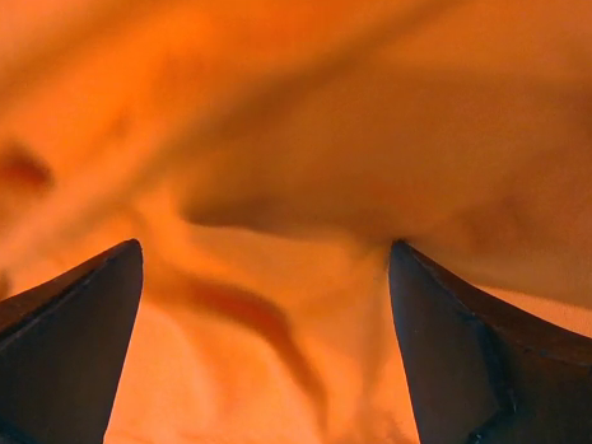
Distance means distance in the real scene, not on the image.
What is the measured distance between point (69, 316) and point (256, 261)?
6.4 cm

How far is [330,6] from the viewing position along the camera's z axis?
0.11 metres

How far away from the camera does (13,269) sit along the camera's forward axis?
7.07 inches

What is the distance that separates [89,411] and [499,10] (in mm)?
124

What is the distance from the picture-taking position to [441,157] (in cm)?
12.4

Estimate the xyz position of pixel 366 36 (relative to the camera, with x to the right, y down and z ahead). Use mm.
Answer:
(16, -42, 112)

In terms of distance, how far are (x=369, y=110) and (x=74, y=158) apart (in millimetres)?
93

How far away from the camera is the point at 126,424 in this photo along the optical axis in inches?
8.71

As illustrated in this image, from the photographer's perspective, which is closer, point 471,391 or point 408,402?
point 471,391

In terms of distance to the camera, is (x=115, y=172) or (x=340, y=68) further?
(x=115, y=172)

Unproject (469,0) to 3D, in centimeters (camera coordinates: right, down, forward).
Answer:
(3.7, -4.7, 10.4)

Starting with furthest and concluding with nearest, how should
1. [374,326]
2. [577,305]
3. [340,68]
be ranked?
[374,326], [577,305], [340,68]

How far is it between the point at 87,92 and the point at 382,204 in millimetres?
90

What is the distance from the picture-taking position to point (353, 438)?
0.18 meters

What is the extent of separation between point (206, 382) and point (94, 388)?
0.08 m

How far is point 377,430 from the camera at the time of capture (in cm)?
18.2

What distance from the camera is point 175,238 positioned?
0.507 ft

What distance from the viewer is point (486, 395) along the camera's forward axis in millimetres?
80

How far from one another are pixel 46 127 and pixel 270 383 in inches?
4.57

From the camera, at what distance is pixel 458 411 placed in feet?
0.31

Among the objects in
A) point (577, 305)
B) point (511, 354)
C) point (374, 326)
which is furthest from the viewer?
point (374, 326)

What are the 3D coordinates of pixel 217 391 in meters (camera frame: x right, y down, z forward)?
(-0.030, 0.063, 0.190)

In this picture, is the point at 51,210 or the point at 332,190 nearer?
the point at 332,190
